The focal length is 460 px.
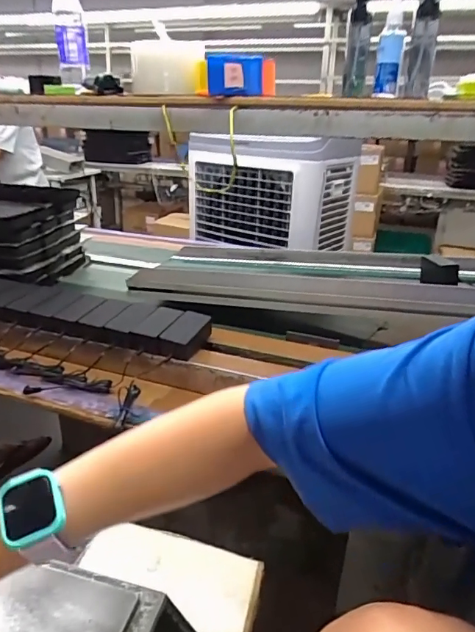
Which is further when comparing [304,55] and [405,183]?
[405,183]

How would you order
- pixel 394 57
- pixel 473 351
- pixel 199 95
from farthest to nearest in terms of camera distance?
pixel 199 95 > pixel 394 57 > pixel 473 351

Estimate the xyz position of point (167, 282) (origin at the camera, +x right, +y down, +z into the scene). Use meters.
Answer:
(-0.148, -0.070, 0.974)

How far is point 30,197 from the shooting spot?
3.589 ft

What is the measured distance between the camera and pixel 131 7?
209.0cm

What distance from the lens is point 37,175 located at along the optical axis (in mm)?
1946

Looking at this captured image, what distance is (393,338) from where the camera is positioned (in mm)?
972

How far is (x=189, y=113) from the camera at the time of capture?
30.16 inches

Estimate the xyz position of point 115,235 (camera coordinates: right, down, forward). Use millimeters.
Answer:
(-419, -274, 1577)

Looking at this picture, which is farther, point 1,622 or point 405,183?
point 405,183

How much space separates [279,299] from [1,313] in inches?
19.88

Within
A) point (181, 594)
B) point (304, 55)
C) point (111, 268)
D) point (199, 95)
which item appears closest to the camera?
point (181, 594)

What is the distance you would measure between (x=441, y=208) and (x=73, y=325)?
2.236 metres

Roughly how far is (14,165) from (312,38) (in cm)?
143.6

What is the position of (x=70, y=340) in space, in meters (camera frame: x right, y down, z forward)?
(-0.285, 0.041, 0.783)

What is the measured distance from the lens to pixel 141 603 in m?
0.417

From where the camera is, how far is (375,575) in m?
0.787

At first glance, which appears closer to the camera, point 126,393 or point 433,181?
point 126,393

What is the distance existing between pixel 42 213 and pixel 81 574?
88.3 centimetres

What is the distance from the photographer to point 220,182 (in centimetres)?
162.8

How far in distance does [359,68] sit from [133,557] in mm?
741

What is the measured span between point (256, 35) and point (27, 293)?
1.867 metres

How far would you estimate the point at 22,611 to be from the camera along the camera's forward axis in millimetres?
396
